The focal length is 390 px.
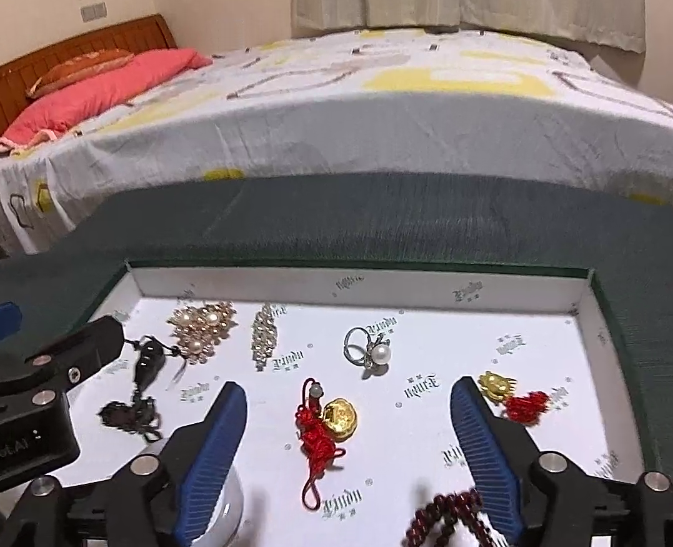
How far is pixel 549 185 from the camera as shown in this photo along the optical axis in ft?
1.233

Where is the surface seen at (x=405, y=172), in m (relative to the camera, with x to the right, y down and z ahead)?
(0.081, -0.119, 0.434)

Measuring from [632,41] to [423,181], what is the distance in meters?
1.733

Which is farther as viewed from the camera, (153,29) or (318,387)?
(153,29)

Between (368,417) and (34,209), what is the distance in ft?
3.186

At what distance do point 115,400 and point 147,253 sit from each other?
0.177 m

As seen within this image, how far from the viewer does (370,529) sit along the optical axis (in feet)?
0.448

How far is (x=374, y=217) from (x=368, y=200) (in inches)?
1.33

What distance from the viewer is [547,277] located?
0.201 m

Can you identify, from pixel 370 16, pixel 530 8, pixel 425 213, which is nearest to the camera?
pixel 425 213

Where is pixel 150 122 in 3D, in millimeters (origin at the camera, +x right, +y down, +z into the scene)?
(-323, -264, 573)

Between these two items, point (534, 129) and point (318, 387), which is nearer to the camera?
point (318, 387)

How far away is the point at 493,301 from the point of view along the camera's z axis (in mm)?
218

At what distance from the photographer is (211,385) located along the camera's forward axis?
21.0cm

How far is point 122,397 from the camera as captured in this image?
0.209 m

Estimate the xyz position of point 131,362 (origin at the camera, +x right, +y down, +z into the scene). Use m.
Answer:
(-0.142, 0.060, 0.232)

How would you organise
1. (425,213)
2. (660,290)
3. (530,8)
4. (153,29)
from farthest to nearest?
1. (153,29)
2. (530,8)
3. (425,213)
4. (660,290)

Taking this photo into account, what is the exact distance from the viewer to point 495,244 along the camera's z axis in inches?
11.91

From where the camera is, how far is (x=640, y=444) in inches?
4.48

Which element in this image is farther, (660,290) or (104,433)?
(660,290)

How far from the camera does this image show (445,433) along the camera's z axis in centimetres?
16.8

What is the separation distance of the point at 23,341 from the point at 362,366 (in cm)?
31.4

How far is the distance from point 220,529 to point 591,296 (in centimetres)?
23.0
